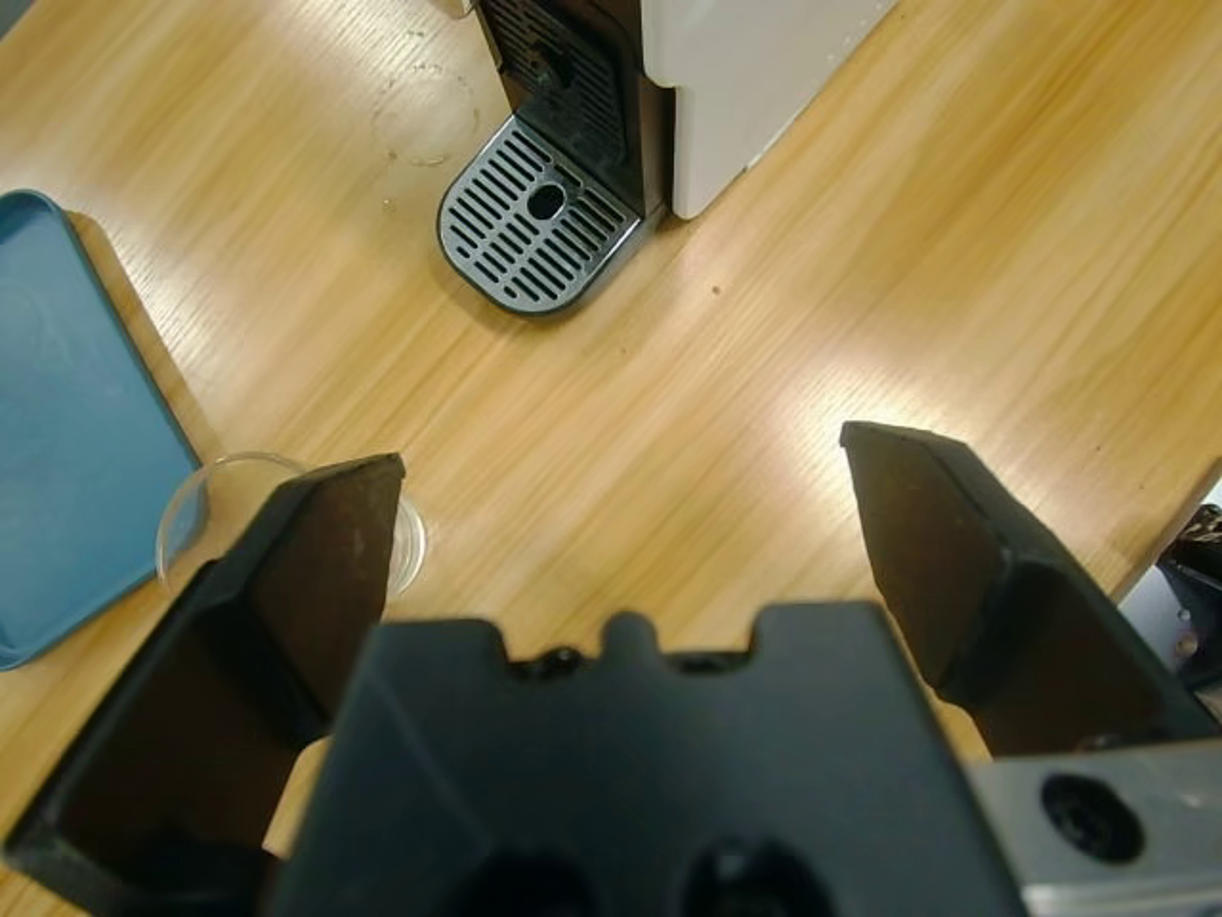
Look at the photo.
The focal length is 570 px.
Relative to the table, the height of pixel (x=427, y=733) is 23.6 centimeters.
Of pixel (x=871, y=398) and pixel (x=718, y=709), pixel (x=718, y=709) is higher.
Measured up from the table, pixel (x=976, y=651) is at 19.9 centimeters.
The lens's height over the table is 28.4 centimeters.
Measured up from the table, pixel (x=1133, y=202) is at 0.0 centimeters.
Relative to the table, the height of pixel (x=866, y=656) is 23.0 centimeters.
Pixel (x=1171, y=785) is 23.3 centimeters above the table.
